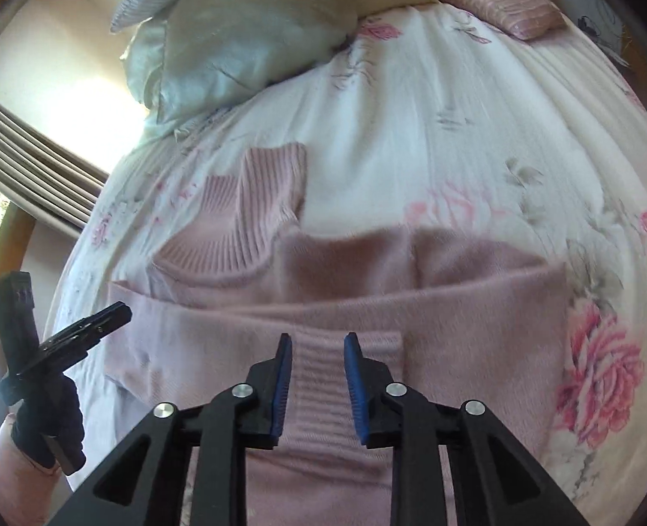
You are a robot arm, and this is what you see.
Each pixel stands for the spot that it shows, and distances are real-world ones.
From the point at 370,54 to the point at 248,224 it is 33.4 centimeters.
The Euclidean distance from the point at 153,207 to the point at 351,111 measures 35.1 centimeters.
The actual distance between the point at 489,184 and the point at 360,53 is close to 30.0 centimeters.
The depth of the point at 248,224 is 22.1 centimeters.
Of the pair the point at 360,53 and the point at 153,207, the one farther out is the point at 153,207.
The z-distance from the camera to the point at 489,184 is 18.3 centimeters.
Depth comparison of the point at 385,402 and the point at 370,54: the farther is the point at 370,54.
